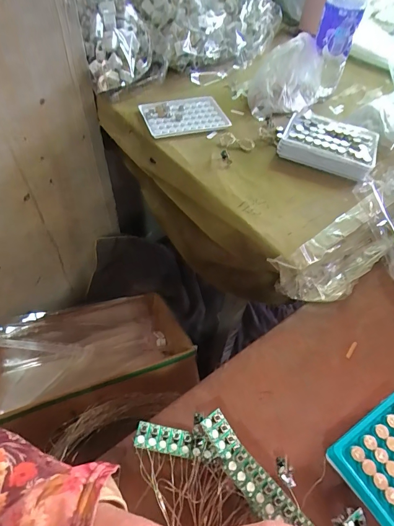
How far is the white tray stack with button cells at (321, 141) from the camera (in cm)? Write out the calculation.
Endpoints: (282, 133), (376, 164)
True size ~ 14.3 cm
Apparent size = sqrt((376 - 282)**2 + (164 - 133)**2) = 99 px
Focal length ~ 350 px
Distance = focal length * true size / apparent size = 350 * 14.3 / 99 = 50.6 cm
